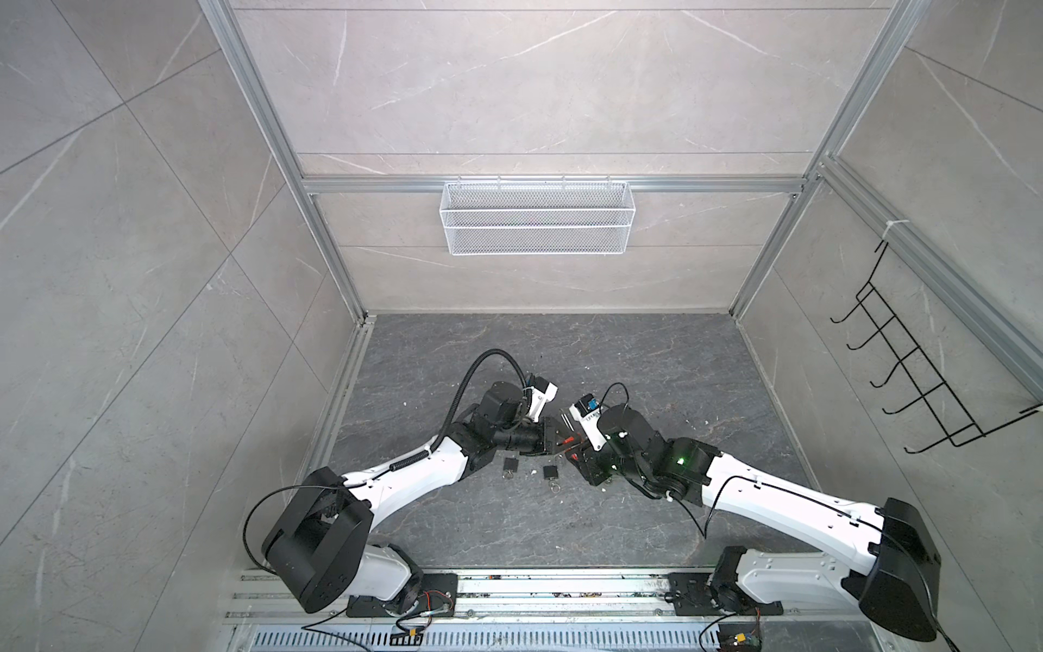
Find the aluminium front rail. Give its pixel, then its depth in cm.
(478, 596), 76.2 cm
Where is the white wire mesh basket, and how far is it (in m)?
(479, 224), 1.023 m
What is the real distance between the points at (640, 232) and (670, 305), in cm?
31.0
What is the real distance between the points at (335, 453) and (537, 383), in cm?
54.5
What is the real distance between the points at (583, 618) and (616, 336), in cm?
71.2
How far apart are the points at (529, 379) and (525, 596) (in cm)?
41.6
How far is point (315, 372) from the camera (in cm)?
102.7
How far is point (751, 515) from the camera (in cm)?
50.8
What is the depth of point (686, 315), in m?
1.240
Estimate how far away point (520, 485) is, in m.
0.891
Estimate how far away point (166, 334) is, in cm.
61.1
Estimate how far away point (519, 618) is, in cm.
73.3
